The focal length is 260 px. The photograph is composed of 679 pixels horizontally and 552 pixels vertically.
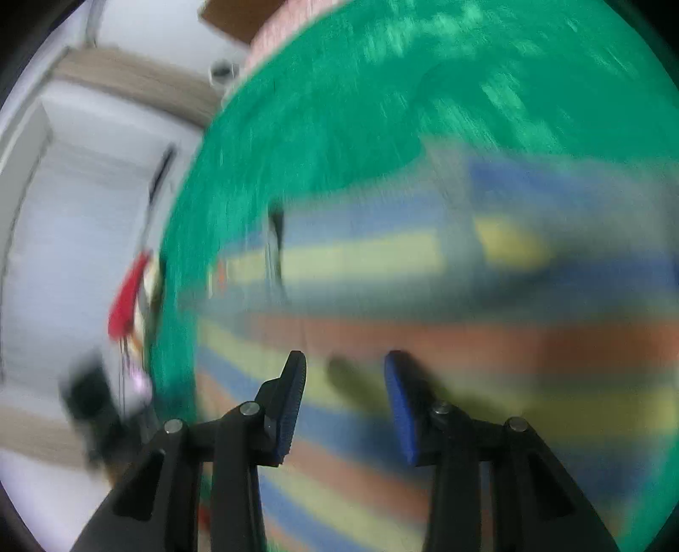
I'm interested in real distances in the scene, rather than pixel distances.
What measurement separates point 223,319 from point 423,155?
242mm

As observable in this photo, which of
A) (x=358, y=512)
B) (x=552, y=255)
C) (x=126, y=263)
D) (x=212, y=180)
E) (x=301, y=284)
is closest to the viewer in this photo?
(x=552, y=255)

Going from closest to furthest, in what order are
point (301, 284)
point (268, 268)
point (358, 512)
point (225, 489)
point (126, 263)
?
point (225, 489), point (358, 512), point (301, 284), point (268, 268), point (126, 263)

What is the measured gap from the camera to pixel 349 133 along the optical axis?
0.19 meters

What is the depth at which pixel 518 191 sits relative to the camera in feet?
0.31

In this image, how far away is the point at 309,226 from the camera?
194mm

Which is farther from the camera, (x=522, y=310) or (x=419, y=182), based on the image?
(x=419, y=182)

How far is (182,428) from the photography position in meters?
0.06

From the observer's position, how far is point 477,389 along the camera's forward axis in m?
0.09

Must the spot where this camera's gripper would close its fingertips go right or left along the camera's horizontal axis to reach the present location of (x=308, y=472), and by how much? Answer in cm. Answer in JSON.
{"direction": "left", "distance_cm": 2.4}

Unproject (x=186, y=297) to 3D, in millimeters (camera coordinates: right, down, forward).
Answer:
(-264, 14, 384)

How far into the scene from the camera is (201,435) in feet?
0.22

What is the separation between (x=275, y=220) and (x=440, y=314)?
0.18 m

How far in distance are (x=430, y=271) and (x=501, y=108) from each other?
0.11 metres

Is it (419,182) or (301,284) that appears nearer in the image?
(419,182)

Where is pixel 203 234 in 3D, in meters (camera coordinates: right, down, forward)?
(-0.233, -0.092, 0.387)

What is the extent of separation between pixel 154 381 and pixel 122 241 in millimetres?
2016

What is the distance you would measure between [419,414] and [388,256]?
87mm

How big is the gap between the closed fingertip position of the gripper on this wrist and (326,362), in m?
0.03

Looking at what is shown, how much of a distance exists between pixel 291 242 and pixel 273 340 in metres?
0.08

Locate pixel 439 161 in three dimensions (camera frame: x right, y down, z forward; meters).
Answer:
(0.055, -0.072, 0.128)

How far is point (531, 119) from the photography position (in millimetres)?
92

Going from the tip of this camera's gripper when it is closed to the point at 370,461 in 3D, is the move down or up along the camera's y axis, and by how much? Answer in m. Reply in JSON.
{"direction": "down", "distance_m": 0.056}

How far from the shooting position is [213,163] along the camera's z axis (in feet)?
1.62

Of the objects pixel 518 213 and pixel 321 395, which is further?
pixel 321 395

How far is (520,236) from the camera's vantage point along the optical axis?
0.299 ft

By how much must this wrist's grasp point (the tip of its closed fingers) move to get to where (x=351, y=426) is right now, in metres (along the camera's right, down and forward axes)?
(0.004, 0.040, 0.003)
